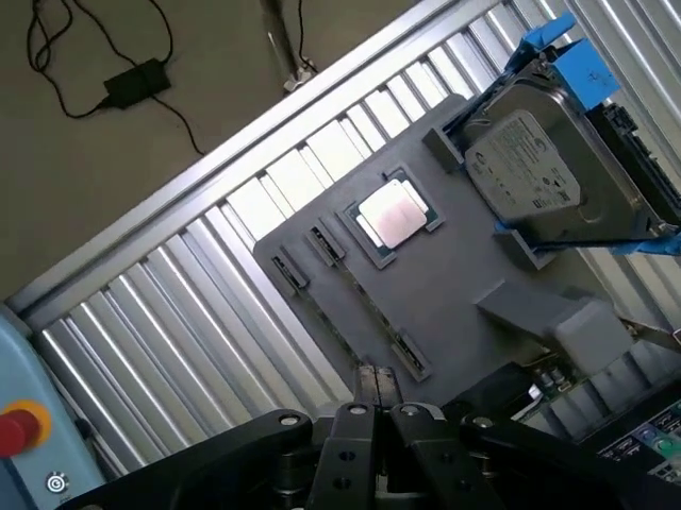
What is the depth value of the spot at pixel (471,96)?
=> About 33.1 cm
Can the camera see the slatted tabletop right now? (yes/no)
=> Yes
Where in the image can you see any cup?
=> This photo doesn't show any cup.
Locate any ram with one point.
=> (366,302)
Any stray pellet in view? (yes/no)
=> No
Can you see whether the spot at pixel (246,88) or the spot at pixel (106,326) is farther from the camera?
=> The spot at pixel (246,88)
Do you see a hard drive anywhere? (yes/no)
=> Yes
